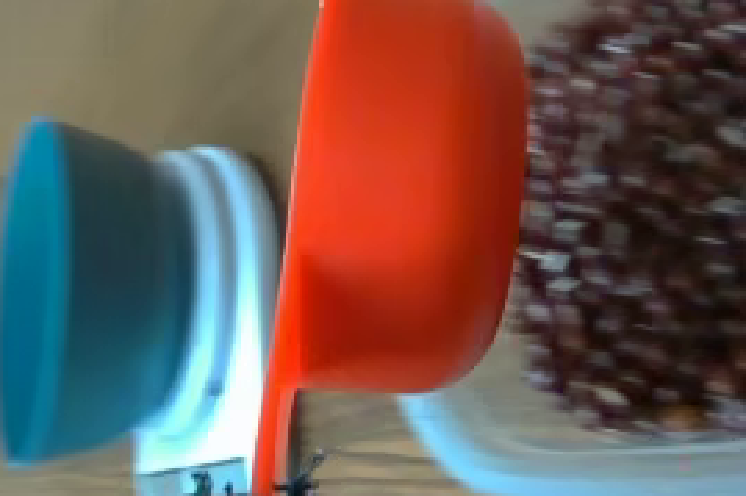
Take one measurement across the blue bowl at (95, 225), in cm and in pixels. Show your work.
Actual size ≈ 13.7 cm
Edge pixels: (87, 447), (98, 137)
Size in the image = √((98 - 87)² + (447 - 137)²) = 310 px
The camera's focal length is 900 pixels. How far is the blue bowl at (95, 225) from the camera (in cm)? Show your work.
Depth = focal length · actual size / size in the image = 900 · 13.7 / 310 = 39.8 cm
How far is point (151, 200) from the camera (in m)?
0.40
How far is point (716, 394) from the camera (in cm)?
16.7
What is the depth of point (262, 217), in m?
0.41
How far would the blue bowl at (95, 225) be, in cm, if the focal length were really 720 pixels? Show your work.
Depth = focal length · actual size / size in the image = 720 · 13.7 / 310 = 31.8 cm
